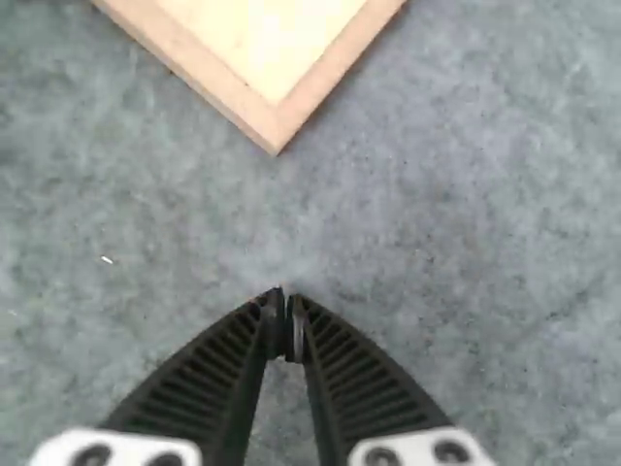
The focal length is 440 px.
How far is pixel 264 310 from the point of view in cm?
11.5

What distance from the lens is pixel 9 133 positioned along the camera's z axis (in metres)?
0.126

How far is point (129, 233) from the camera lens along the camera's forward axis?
0.132 m

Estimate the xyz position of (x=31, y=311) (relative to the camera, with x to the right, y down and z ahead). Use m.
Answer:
(-0.082, 0.022, 0.125)

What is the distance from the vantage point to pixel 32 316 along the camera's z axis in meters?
0.125

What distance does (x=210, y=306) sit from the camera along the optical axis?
0.137 m

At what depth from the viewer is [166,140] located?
0.137m

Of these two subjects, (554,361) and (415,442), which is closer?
(415,442)

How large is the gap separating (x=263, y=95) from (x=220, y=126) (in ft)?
0.057

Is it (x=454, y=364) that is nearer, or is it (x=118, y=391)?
(x=118, y=391)

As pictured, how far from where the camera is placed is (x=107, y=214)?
131 millimetres

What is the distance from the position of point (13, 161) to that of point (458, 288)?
0.148m

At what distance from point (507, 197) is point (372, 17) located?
0.083 meters

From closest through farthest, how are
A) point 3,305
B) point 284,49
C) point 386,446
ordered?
point 386,446
point 3,305
point 284,49

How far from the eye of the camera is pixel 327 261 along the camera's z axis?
148mm

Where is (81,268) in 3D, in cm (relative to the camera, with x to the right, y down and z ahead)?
(-7.0, 1.0, 12.8)

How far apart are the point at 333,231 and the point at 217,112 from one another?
0.054m
